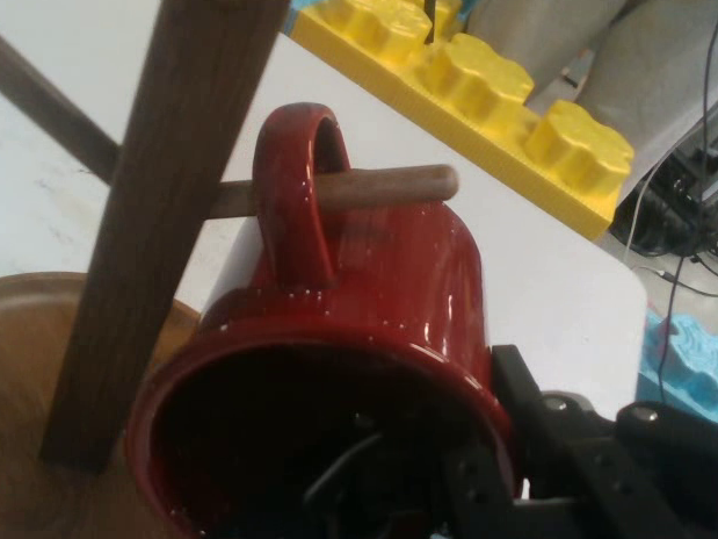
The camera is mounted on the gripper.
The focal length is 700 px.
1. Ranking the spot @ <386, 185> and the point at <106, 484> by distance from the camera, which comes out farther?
point at <106, 484>
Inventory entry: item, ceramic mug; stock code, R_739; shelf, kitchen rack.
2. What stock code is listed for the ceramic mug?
R_739
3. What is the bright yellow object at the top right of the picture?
It is a long block with flower-shaped bumps on top.
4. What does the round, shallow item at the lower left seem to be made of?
It seems to be made of wood.
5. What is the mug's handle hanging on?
a wooden rod
